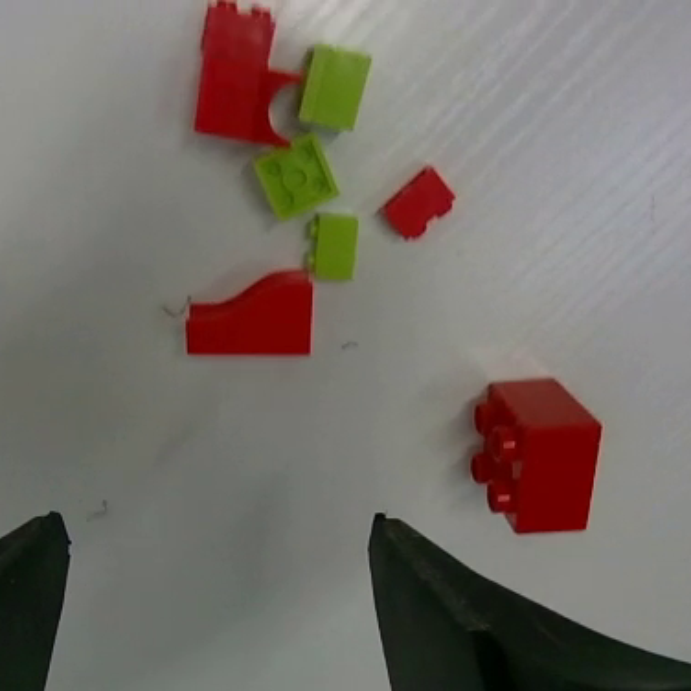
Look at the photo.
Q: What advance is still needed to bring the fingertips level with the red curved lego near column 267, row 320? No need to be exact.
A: 58 mm.
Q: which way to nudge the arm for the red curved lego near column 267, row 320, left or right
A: Right.
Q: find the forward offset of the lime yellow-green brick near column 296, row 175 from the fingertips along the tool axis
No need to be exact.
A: 77 mm.
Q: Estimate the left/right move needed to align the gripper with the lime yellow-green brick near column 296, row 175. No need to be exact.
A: Right by 19 mm.
